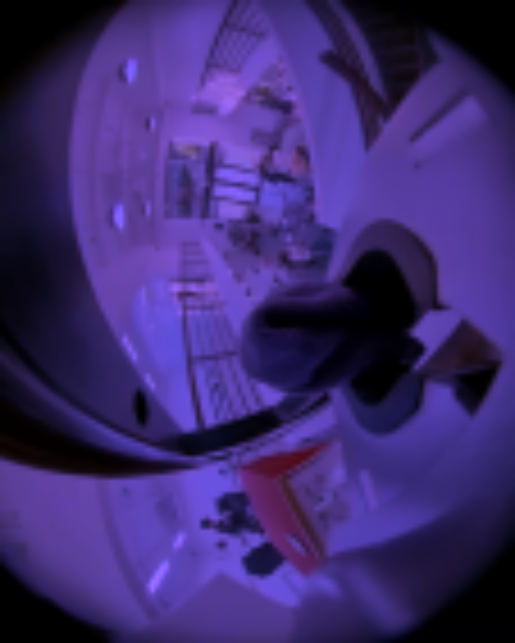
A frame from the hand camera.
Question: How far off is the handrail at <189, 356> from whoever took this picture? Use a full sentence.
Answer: The image puts the handrail at <189, 356> at a depth of 1.64 metres.

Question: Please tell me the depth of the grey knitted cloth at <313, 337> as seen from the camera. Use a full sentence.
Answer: From the viewpoint of this photo, the grey knitted cloth at <313, 337> is 0.10 metres away.

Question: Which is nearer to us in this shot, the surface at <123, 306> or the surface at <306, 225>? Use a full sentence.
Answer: Comparing how far the surface at <123, 306> and the surface at <306, 225> are from the camera, the nearer is the surface at <123, 306>.

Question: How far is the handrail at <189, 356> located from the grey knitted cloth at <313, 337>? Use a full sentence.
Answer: The direct distance between the handrail at <189, 356> and the grey knitted cloth at <313, 337> works out to 1.77 metres.

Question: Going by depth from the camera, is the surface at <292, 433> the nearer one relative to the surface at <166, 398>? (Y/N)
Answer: Y

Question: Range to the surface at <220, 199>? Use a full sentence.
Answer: The scene depth at the surface at <220, 199> is 4.54 metres.

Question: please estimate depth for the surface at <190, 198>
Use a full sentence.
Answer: Along the camera's viewing axis, the surface at <190, 198> is 4.16 metres out.

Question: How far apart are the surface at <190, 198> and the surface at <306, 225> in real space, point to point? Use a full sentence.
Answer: Measured point to point, the surface at <190, 198> and the surface at <306, 225> are 4.19 metres apart.

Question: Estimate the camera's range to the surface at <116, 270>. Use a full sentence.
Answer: Seen from the camera, the surface at <116, 270> lies at a depth of 2.73 metres.

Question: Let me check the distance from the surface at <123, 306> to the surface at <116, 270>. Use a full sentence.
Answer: Between the surface at <123, 306> and the surface at <116, 270>, the distance is 1.63 metres.

